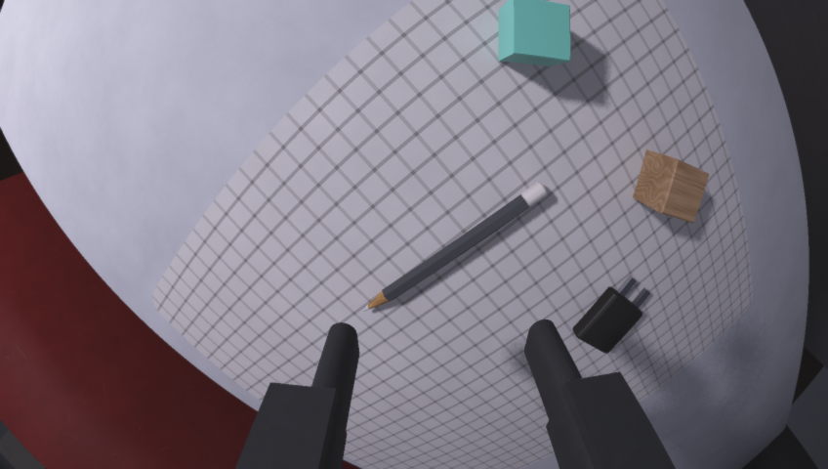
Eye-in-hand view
- How far must the end effector travel sideways and vertically to aim directly at the block near (534, 32) in millimeters?
- right: 44mm; up: 126mm
- The block near (671, 186): how do the jaws need to move on all three axes to get there in millimeters?
- right: 136mm; up: 56mm; forward: 48mm
- Am I closer to the spot at (415, 66) or to the pencil?
- the pencil
- Is the plug left or right of the robot hand?
- right
